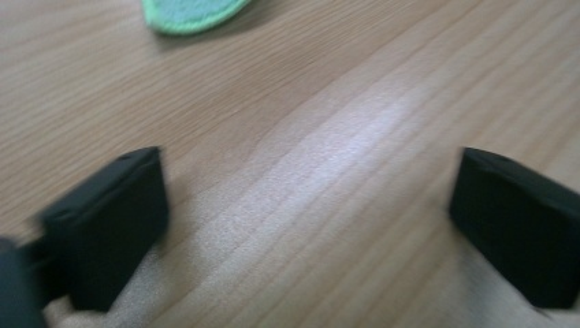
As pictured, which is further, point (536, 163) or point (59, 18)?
point (59, 18)

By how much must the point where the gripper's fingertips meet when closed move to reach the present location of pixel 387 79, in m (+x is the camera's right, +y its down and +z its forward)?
(0.029, -0.036, 0.007)

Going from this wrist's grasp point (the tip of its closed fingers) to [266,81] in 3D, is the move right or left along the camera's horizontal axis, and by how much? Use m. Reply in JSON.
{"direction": "left", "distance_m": 0.019}

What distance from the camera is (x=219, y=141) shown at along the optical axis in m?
0.107

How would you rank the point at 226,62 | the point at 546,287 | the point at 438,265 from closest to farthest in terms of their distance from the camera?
the point at 546,287
the point at 438,265
the point at 226,62

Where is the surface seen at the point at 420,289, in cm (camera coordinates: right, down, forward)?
(3.9, 3.7, 8.8)

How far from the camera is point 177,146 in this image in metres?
0.106

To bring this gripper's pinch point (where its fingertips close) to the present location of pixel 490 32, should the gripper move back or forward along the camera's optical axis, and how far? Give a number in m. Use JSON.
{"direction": "forward", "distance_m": 0.018}

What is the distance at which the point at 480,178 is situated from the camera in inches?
2.96

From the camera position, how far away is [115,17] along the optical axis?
130 millimetres

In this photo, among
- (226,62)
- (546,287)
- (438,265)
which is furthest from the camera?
(226,62)

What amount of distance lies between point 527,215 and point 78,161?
13.2 centimetres

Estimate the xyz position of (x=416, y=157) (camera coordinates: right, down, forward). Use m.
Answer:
(0.045, -0.002, 0.105)

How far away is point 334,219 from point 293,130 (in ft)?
0.116

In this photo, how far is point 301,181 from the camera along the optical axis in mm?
101

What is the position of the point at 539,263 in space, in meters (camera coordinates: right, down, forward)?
(0.052, 0.021, 0.061)

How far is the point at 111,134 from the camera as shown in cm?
10.7

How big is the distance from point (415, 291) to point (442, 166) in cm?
4.4

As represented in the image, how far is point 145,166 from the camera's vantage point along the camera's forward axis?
0.075 meters

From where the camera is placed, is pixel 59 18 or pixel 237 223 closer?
pixel 237 223

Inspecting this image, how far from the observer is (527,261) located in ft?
0.211

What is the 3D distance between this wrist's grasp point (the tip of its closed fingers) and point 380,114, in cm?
3.2

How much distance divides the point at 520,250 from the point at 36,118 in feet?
0.514

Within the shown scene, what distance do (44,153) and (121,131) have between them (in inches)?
1.05

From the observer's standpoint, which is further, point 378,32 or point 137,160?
point 378,32

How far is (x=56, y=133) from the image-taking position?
10.7 cm

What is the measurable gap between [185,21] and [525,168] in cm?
13.0
